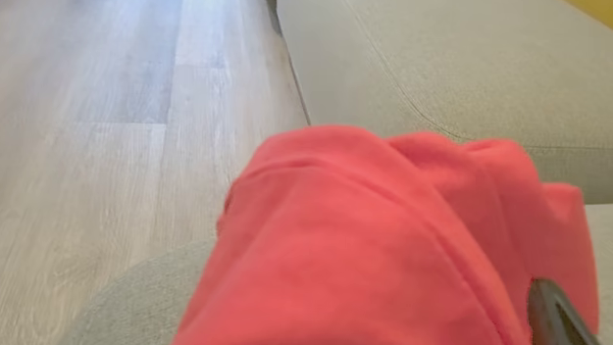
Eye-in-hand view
Question: What is the distance between the camera and point x=136, y=49?
Answer: It's roughly 56.7 in from the lens.

Question: What is the distance between the camera and point x=131, y=335?
Answer: It's roughly 10.6 in from the lens.

Question: What is the distance between the camera and point x=512, y=55?
Answer: It's roughly 24.8 in from the lens.

Question: What is the distance between the camera and point x=232, y=70?
Answer: It's roughly 55.0 in from the lens.

